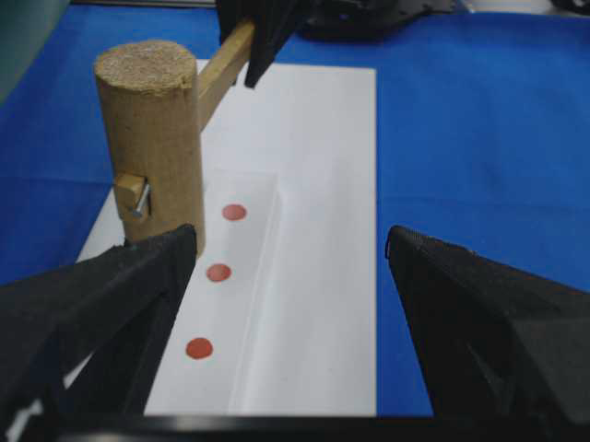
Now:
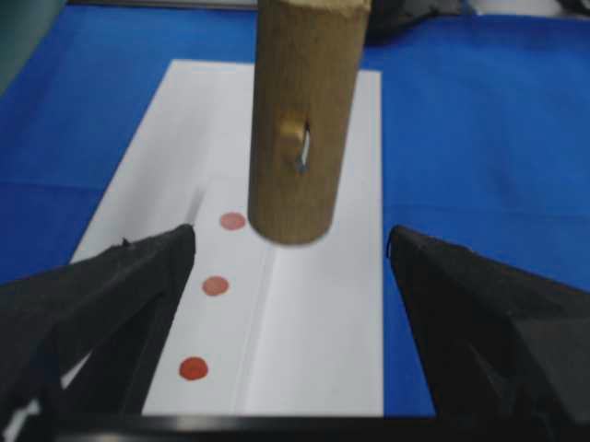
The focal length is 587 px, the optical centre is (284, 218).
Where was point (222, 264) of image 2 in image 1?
[225, 253]
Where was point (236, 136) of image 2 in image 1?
[236, 132]
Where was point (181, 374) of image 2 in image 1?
[187, 353]
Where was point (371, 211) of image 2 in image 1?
[365, 202]
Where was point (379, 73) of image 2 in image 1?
[373, 70]
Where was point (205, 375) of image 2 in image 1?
[210, 354]
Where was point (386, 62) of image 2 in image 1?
[380, 59]
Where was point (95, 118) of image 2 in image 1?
[100, 115]
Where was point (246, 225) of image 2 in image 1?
[247, 215]
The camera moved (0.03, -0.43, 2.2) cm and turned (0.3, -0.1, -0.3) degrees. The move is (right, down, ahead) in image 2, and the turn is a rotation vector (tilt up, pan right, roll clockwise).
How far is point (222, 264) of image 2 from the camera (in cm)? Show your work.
Same point in image 1: (225, 253)
Lens distortion: small
Corrected for the turn = (225, 253) rotated by (-0.3, 0.1, 0.3) degrees = (226, 256)
Parallax in y = 256 - 264 = -8 px, too small to triangulate
Estimated depth ≈ 39.5 cm
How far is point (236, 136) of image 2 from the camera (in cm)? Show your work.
Same point in image 1: (236, 132)
Lens distortion: small
Corrected for the turn = (236, 132) rotated by (-0.3, 0.1, 0.3) degrees = (238, 135)
Parallax in x = 238 - 236 = 2 px, too small to triangulate
Estimated depth ≈ 53.3 cm
